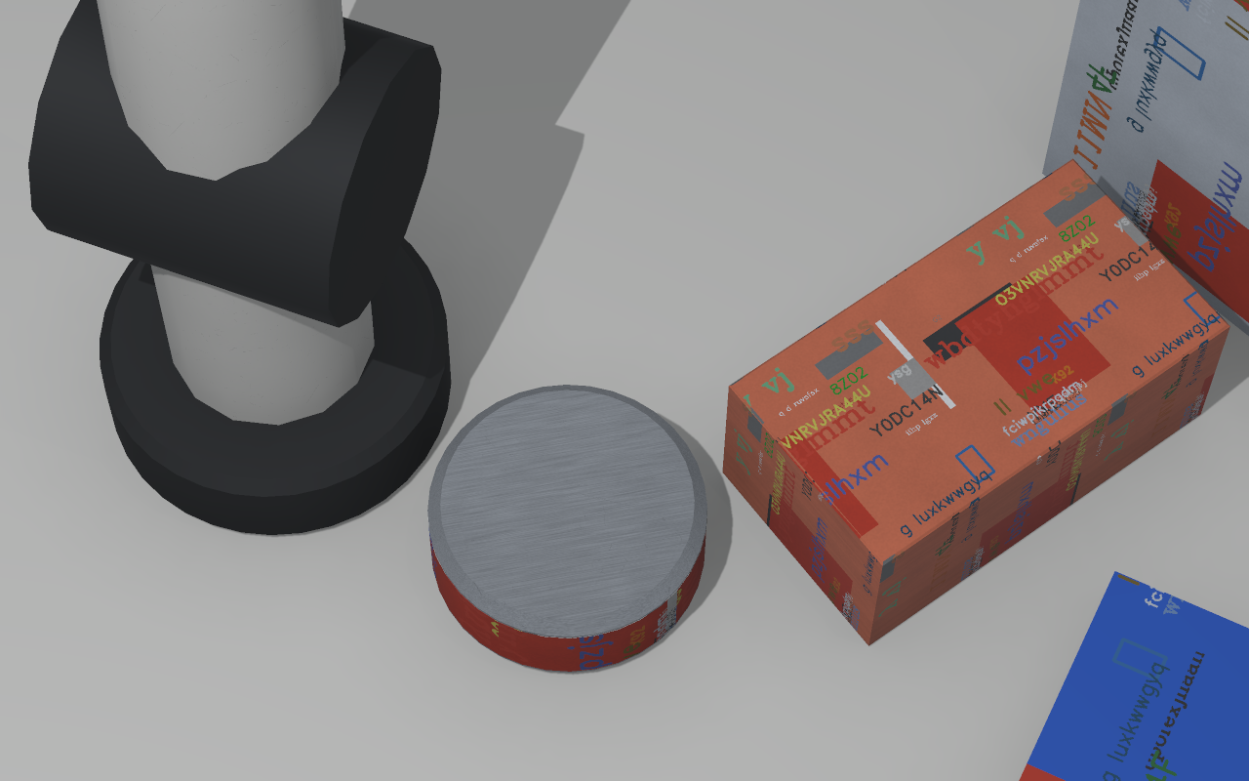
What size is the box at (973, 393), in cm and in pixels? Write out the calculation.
Actual span ~ 14.7 cm
Endpoints: (774, 532), (1167, 258)
Span in the image = sqrt((1167 - 774)**2 + (532 - 258)**2) = 479 px
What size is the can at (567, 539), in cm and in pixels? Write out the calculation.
Actual span ~ 8.8 cm
Endpoints: (567, 385), (567, 672)
Span in the image = 672 - 385 = 287 px
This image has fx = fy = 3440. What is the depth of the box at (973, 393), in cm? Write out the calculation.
Distance from the camera = focal length * actual span / span in the image = 3440 * 14.7 / 479 = 105.6 cm
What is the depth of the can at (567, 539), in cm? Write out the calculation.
Distance from the camera = focal length * actual span / span in the image = 3440 * 8.8 / 287 = 105.5 cm
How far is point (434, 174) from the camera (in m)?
1.135
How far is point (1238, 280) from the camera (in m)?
1.089
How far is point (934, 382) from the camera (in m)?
1.032
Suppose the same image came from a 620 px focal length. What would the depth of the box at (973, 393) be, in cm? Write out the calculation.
Distance from the camera = focal length * actual span / span in the image = 620 * 14.7 / 479 = 19.0 cm
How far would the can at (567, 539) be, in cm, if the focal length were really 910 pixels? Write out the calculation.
Distance from the camera = focal length * actual span / span in the image = 910 * 8.8 / 287 = 27.9 cm
